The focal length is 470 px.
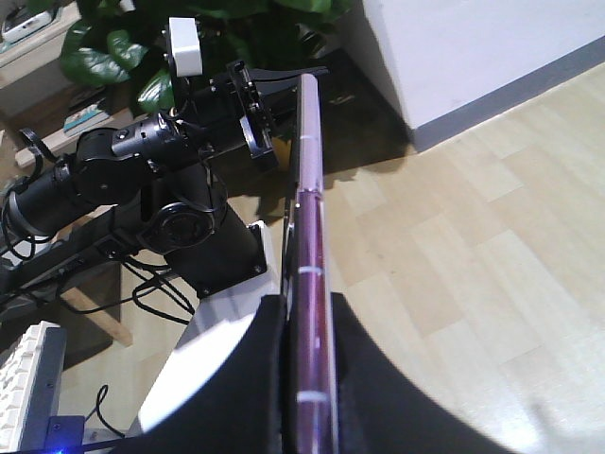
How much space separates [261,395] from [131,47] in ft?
4.392

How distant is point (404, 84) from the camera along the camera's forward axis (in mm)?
1487

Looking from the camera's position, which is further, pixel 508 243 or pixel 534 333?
pixel 508 243

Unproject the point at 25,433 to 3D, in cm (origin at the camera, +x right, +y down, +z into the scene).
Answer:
(-30.3, 24.3, 51.4)

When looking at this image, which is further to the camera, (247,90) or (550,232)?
(550,232)

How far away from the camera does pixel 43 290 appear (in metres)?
0.529

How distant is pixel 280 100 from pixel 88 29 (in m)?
1.144

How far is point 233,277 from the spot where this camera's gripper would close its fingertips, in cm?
43.2

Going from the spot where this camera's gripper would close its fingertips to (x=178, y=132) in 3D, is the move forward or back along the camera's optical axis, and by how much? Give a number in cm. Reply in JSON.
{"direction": "forward", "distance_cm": 30.0}

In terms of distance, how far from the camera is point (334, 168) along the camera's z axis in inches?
70.85

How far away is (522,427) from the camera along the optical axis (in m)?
1.058

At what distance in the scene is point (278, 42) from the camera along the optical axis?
1.390 metres

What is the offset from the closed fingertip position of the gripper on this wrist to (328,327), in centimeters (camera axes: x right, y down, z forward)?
(0.5, -0.8, -3.0)

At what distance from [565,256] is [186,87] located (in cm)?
121.3

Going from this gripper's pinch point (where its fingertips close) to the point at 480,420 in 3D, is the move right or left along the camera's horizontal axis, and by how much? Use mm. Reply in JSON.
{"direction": "right", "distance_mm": 402}

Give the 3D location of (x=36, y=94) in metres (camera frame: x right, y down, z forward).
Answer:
(-1.070, -0.466, 1.897)

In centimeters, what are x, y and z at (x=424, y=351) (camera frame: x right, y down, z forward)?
(31.2, 36.5, 122.7)

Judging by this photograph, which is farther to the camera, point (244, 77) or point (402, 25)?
point (402, 25)

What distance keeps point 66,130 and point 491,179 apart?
1474mm

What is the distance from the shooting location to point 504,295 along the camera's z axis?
4.141 feet

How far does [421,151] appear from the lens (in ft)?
5.566

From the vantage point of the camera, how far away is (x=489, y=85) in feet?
5.119

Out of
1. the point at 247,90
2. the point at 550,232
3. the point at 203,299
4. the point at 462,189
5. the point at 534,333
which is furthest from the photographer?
the point at 462,189

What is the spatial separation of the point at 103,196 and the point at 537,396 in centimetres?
106.2

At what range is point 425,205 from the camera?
1.539 m

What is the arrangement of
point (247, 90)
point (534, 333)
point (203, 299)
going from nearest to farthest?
1. point (247, 90)
2. point (203, 299)
3. point (534, 333)
